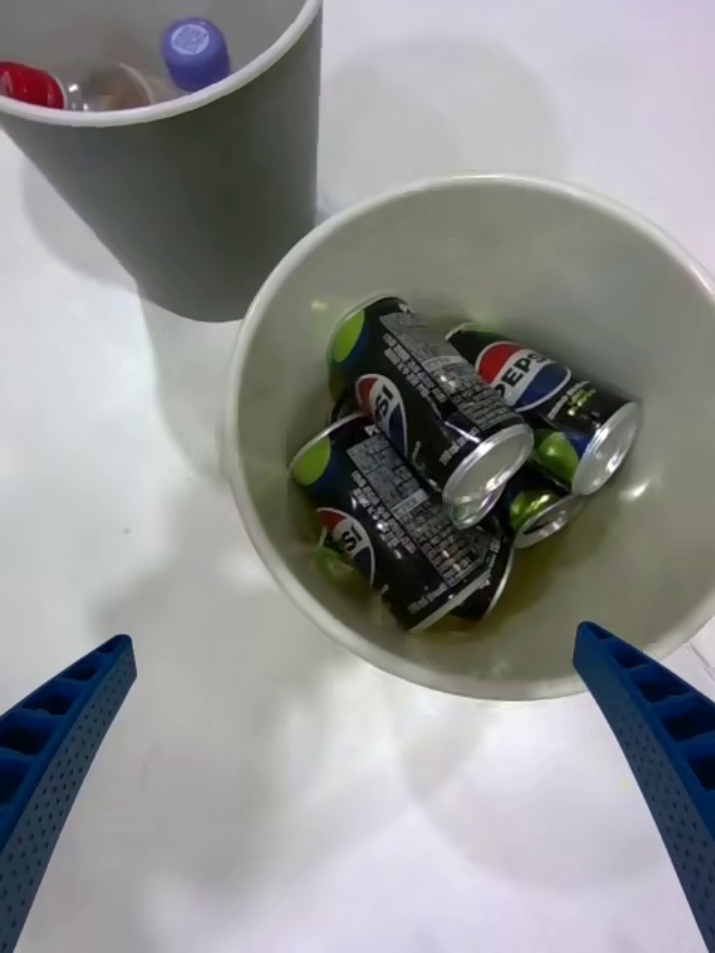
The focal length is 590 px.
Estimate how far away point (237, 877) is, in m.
0.381
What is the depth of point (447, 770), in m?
0.401
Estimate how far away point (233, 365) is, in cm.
22.3
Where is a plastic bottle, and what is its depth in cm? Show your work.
Pixel: (194, 52)
Endpoints: (166, 65), (225, 40)
Size in the image = sqrt((225 - 166)^2 + (65 - 40)^2) = 64 px
Actual size ≈ 4.1 cm
Depth = focal length * actual size / size in the image = 590 * 4.1 / 64 = 37.8 cm
